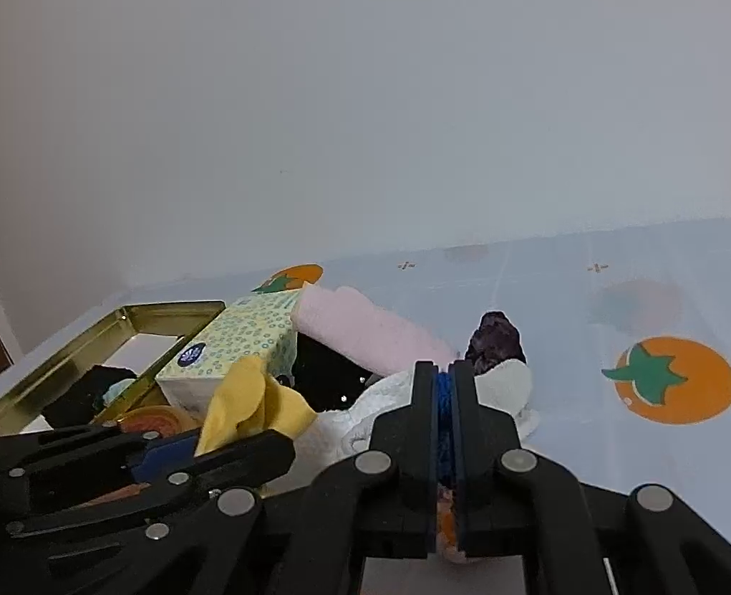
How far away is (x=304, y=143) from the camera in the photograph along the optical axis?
49.6 centimetres

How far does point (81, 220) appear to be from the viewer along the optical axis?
0.701 metres

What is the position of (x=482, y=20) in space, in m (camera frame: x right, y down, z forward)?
(0.108, -0.275, 0.370)

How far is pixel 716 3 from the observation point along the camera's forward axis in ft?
0.883

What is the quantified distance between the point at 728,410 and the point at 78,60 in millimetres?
896

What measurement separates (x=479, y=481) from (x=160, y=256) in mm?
696

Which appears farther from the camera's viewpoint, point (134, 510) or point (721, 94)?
point (721, 94)

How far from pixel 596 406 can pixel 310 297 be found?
17.5cm

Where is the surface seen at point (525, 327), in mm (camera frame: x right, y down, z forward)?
(114, 23, 307)

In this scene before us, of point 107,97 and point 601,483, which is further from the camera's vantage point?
point 107,97

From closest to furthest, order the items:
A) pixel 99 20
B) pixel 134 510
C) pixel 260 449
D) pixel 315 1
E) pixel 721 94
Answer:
pixel 134 510 < pixel 260 449 < pixel 721 94 < pixel 315 1 < pixel 99 20

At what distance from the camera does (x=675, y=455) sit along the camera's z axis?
0.162m

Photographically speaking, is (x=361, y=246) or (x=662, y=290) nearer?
(x=662, y=290)

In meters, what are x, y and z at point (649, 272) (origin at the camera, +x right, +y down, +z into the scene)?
(0.239, -0.017, 0.323)

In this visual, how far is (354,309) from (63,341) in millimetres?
499

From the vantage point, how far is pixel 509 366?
226mm

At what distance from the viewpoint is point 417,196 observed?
1.587 feet

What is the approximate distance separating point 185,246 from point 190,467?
0.561 m

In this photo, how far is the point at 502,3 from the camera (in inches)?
13.95

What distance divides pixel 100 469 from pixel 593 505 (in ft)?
0.515

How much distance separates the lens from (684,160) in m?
0.364

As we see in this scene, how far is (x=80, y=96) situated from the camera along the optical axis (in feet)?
1.902

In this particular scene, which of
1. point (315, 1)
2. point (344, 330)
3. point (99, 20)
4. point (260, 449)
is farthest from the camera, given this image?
point (99, 20)
